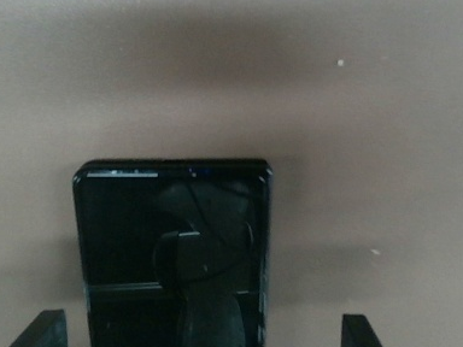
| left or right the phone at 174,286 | Left. |
